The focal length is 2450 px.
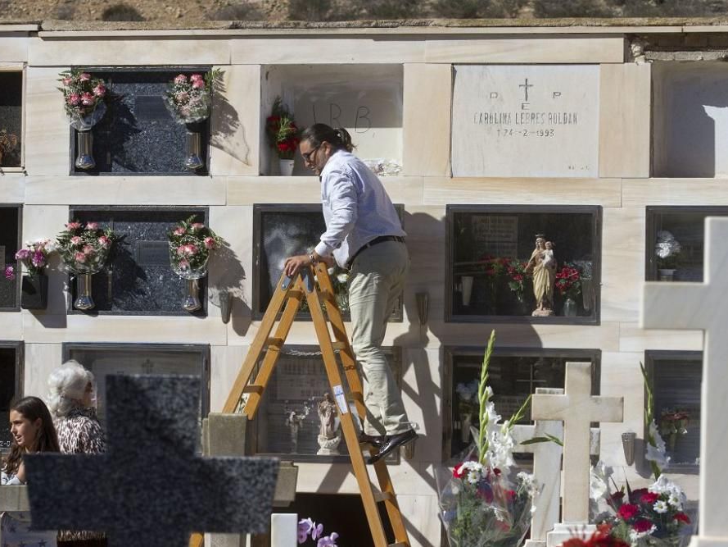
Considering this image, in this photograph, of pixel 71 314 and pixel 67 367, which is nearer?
pixel 67 367

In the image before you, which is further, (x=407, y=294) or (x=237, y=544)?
(x=407, y=294)

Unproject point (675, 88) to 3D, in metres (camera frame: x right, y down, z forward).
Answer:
(1.91, -1.13, 15.05)

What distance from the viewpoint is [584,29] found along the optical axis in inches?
578

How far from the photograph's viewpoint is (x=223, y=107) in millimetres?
15214

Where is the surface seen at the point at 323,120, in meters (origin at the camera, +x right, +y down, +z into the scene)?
(-0.26, -0.99, 15.75)

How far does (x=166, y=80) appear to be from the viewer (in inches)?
602

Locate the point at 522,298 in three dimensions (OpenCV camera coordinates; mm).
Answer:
(955, 148, 14779)

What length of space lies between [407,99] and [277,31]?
0.92 metres

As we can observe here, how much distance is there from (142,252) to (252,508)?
9.60m

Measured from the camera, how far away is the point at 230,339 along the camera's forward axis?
15.0 metres

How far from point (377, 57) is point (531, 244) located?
1.49 metres

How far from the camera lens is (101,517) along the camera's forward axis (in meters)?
5.91

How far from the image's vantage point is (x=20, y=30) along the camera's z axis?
50.8ft

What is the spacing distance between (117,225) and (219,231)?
27.1 inches

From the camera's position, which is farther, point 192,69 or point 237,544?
point 192,69

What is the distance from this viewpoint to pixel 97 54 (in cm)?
1535

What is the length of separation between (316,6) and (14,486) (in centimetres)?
2820

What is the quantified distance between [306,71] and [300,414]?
217cm

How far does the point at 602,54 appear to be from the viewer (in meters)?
14.7

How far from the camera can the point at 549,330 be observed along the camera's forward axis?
48.0 feet
